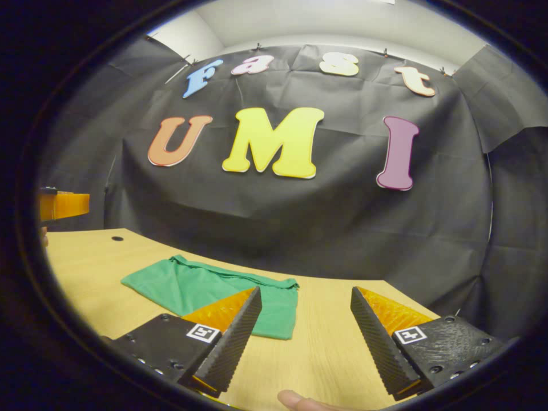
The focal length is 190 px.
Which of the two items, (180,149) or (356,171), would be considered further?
(180,149)

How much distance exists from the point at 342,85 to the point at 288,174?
53.0 cm

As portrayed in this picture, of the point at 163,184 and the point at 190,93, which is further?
the point at 190,93

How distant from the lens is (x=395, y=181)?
0.51 m

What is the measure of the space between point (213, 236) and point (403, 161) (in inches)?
29.36

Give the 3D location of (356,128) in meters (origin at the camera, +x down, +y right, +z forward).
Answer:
(-0.323, 0.282, 0.555)

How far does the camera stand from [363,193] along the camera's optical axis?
54.1 cm

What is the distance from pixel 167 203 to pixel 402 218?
2.920 feet

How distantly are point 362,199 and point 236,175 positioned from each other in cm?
44.2

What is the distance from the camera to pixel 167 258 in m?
0.52

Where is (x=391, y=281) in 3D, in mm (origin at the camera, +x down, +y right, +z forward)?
(313, 411, 502)

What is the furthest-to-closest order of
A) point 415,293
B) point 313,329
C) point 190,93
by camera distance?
point 190,93
point 415,293
point 313,329

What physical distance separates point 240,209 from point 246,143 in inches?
10.87

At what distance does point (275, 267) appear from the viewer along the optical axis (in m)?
0.61

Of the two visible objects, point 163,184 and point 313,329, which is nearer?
point 313,329

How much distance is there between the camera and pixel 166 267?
42.0 centimetres

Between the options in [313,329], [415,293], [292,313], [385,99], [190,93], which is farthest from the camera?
[190,93]

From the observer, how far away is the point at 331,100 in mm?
592

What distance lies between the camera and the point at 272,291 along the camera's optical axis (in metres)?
0.41

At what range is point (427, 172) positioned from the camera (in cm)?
47.7

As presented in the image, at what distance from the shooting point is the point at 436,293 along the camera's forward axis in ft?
1.24

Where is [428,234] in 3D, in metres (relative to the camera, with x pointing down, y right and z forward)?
(0.113, 0.534, 0.460)

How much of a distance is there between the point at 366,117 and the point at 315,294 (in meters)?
0.70
